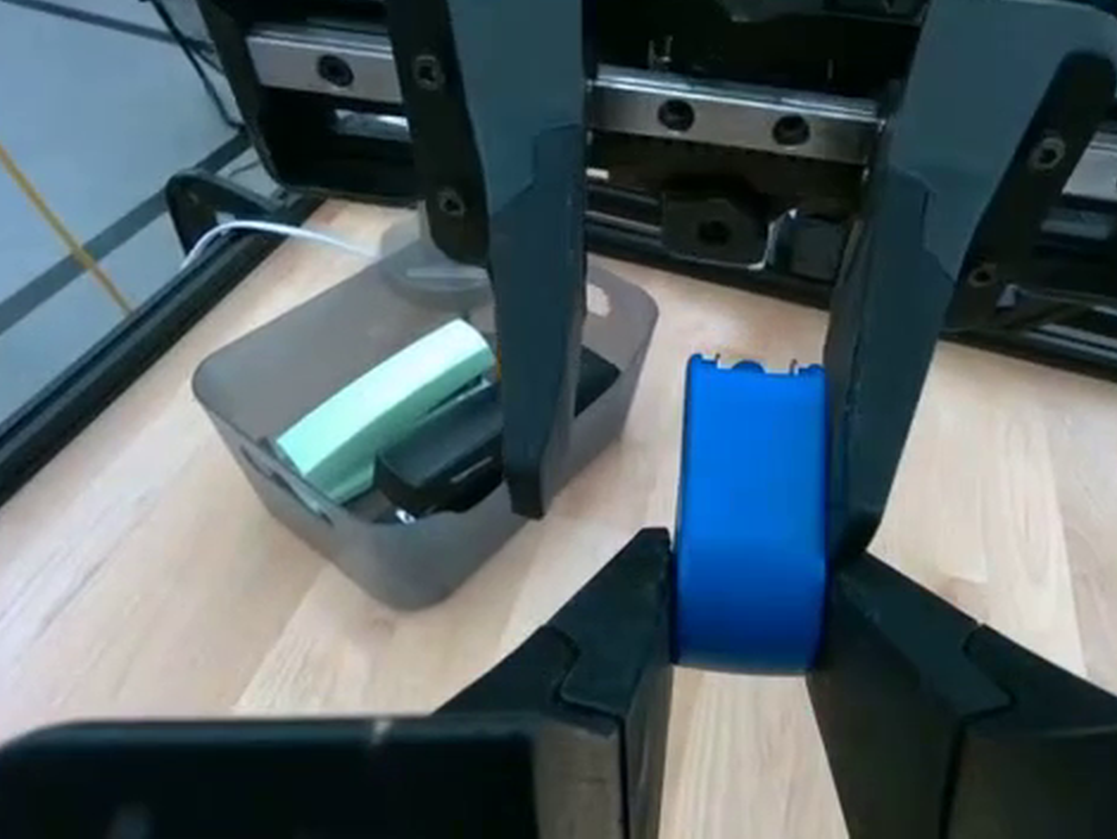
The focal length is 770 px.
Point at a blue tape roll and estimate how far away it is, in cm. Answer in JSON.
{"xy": [752, 566], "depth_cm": 8.7}
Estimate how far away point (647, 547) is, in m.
0.097
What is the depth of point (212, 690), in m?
0.322
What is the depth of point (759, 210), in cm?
15.1
